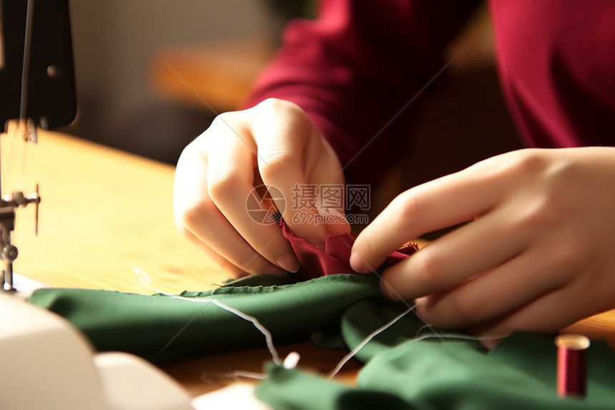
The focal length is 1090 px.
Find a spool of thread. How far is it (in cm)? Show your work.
Location: (571, 365)
Opposite edges: (571, 334), (572, 396)
Span in pixels = √((572 - 571)² + (396 - 334)²) = 62 px
Physical span ≈ 3.2 cm
Depth = focal length × physical span / span in pixels = 1090 × 3.2 / 62 = 56.3 cm
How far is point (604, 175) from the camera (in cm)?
71.0
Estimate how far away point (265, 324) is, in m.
0.69
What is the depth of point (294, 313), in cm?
69.2
